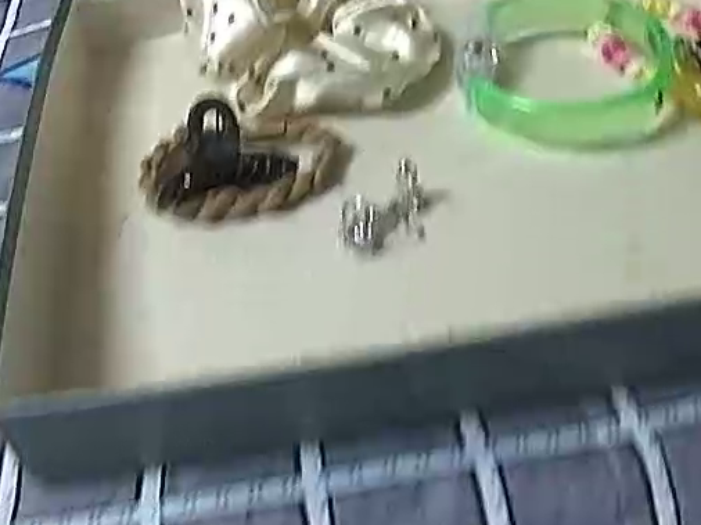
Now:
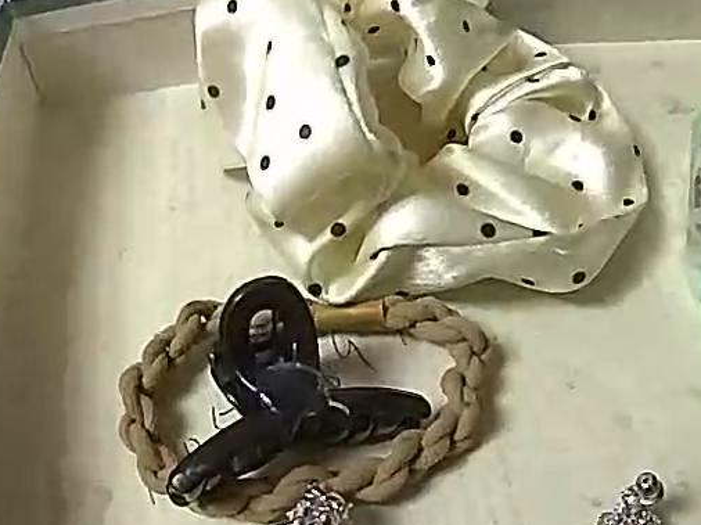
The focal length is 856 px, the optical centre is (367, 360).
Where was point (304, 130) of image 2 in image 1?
[230, 18]
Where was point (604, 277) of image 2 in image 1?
[407, 97]
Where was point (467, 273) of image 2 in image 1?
[321, 94]
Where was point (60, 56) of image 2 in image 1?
[102, 14]
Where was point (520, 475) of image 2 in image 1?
[349, 188]
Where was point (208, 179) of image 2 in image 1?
[191, 73]
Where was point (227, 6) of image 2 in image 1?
out of view
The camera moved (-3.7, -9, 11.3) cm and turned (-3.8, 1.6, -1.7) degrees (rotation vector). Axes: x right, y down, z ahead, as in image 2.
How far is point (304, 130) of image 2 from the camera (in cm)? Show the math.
In image 1: (230, 18)
Lens distortion: too large to triangulate
Estimated depth ≈ 13.5 cm
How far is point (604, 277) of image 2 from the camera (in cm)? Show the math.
In image 1: (407, 97)
Lens distortion: too large to triangulate
Estimated depth ≈ 16.5 cm
